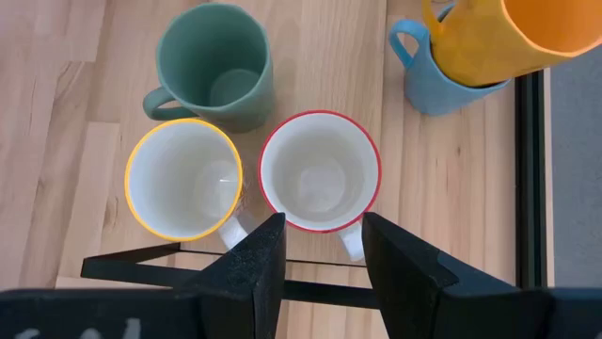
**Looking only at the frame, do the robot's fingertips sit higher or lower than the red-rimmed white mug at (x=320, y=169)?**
lower

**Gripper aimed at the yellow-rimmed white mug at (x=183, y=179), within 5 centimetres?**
no

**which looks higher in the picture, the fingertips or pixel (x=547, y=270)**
the fingertips

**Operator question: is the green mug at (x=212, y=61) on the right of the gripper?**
no

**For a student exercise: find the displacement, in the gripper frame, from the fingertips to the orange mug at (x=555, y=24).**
right: 18.3 centimetres / up: 7.8 centimetres / forward: 15.8 centimetres

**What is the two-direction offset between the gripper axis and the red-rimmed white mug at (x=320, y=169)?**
right: 1.2 centimetres / down: 5.6 centimetres

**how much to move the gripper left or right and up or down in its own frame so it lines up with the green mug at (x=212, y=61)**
left: 9.7 centimetres / up: 5.0 centimetres

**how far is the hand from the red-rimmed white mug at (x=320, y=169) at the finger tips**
21.2 centimetres

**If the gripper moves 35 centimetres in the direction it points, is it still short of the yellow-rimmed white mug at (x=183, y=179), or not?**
no

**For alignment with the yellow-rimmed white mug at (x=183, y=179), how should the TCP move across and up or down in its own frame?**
left: 11.4 centimetres / down: 4.9 centimetres

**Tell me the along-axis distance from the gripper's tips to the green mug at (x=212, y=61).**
23.0 centimetres

